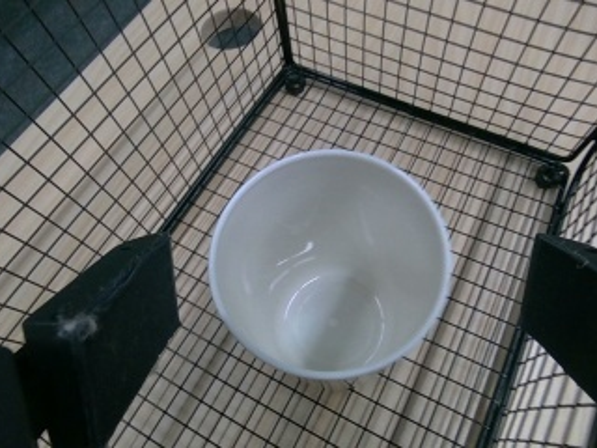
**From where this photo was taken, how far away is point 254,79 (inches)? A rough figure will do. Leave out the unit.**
12

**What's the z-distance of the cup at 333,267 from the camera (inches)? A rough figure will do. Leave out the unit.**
9

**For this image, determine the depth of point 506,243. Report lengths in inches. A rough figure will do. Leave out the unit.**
9

